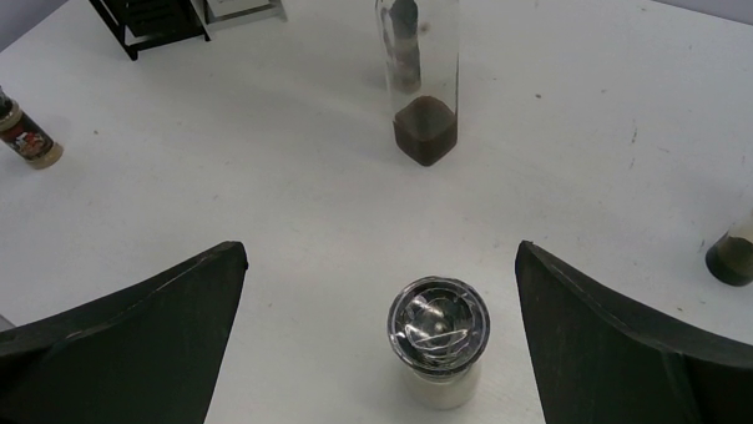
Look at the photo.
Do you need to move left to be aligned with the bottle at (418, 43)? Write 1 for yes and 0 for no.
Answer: 0
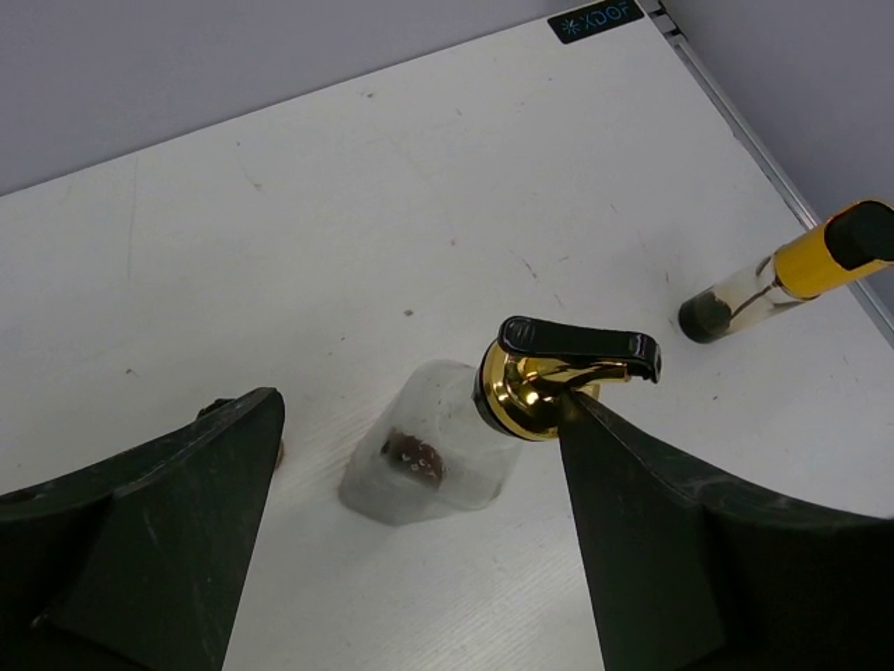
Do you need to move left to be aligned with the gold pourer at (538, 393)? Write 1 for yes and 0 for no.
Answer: 0
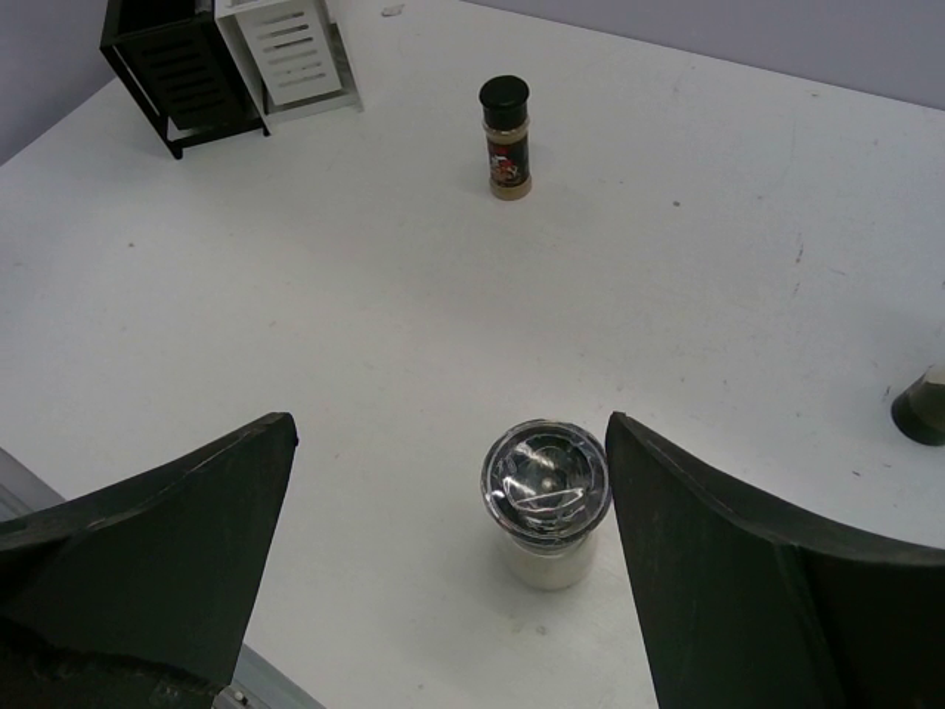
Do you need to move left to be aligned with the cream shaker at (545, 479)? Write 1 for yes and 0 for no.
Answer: 0
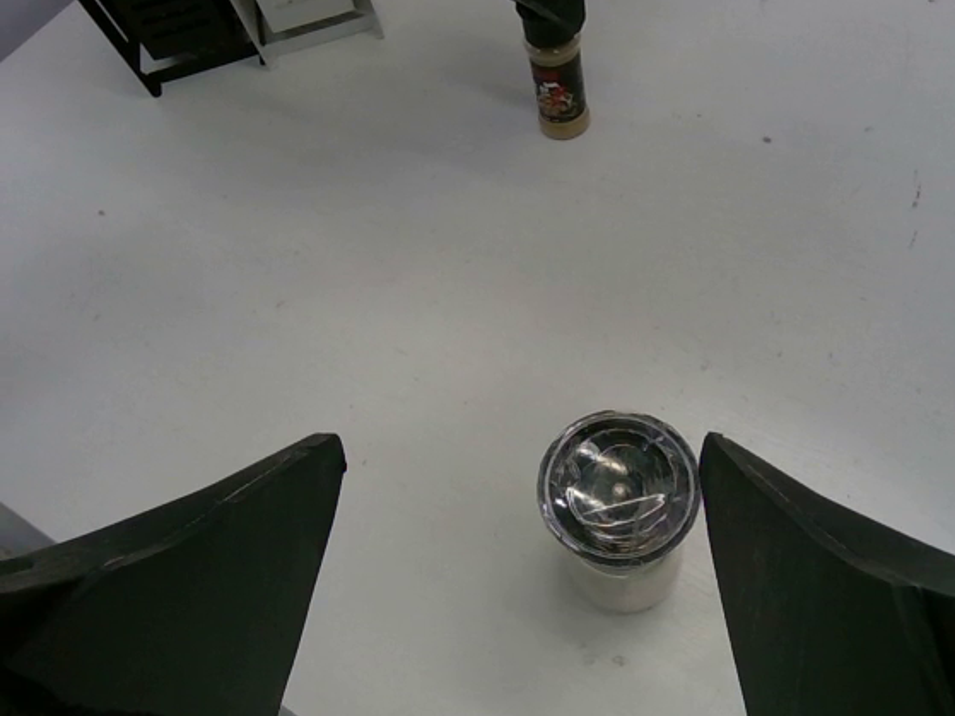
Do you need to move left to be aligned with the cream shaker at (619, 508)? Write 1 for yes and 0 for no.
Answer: 0
